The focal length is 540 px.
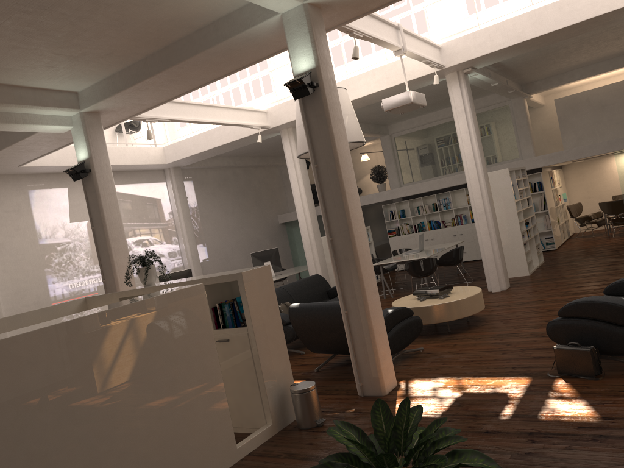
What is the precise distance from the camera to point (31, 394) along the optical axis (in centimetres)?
406

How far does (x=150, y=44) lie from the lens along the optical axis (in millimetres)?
7854

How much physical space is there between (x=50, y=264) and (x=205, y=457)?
1024cm

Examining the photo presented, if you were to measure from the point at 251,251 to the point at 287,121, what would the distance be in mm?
7637

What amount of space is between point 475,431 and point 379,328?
195 cm

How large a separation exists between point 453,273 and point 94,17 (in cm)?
1266

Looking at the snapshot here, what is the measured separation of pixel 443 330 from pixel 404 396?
316 cm

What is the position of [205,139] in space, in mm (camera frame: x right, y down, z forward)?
(-3016, -2688, 15329)

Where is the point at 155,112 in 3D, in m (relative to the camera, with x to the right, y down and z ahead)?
(-3.17, -2.46, 10.95)

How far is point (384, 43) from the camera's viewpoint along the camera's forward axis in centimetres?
904

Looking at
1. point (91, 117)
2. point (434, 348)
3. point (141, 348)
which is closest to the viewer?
point (141, 348)

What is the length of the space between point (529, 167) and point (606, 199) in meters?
5.33

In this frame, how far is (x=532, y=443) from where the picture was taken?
4.78 m

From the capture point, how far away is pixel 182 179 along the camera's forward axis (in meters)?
17.5

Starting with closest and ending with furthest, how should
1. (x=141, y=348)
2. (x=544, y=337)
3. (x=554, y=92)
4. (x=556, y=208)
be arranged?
1. (x=141, y=348)
2. (x=544, y=337)
3. (x=556, y=208)
4. (x=554, y=92)

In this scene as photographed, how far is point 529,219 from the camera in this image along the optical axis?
14494 mm

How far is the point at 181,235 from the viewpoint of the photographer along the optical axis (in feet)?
56.8

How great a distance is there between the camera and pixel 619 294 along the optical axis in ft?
22.8

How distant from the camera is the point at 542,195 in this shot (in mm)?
16900

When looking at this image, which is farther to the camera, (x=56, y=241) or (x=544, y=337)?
(x=56, y=241)

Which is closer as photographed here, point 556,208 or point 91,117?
point 91,117

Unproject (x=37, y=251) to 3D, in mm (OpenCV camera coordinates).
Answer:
(-6883, 435, 13549)

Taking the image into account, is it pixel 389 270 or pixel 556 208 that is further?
pixel 556 208
